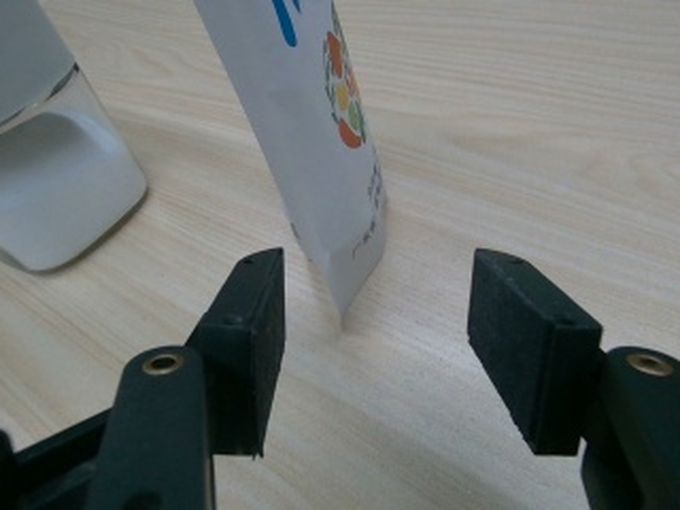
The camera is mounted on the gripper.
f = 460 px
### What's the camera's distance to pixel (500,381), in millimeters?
88mm.

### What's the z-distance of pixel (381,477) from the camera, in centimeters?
13.1cm.

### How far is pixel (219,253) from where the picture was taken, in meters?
0.197m.

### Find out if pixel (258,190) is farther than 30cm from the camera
No.

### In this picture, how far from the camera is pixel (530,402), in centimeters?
7.7cm.

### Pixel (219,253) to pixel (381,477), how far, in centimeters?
11.1cm.

